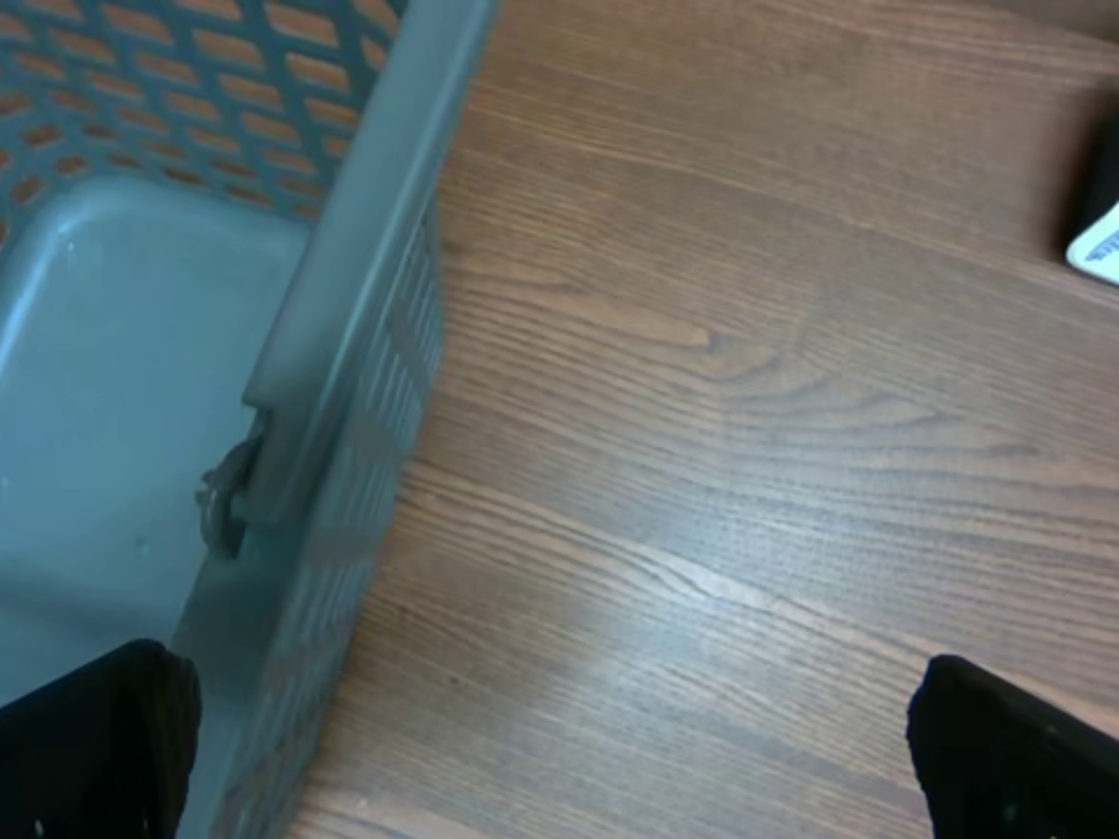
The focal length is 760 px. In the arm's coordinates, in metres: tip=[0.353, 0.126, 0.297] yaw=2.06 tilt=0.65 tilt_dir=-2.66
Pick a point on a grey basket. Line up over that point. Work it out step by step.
Grey basket: at (85, 161)
Spot straight below the gripper: (537, 603)
Error right in the image ≈ -0.236 m
Error up in the image ≈ 0.219 m
Image right, in the arm's axes = (cos(yaw), sin(yaw)) = (cos(2.06), sin(2.06)) = (-0.470, 0.883)
Image up, in the arm's axes = (-sin(yaw), cos(yaw)) = (-0.883, -0.470)
Move = error right × image right + error up × image up = -0.236 × (-0.470, 0.883) + 0.219 × (-0.883, -0.470) = (-0.082, -0.311) m
Goal = tip + move = (0.353, 0.126) + (-0.082, -0.311) = (0.271, -0.185) m
Length of the move = √((-0.082)² + (-0.311)²) = 0.322 m
Lined up already (within 0.02 m)? 0.322 ≥ 0.02, so no
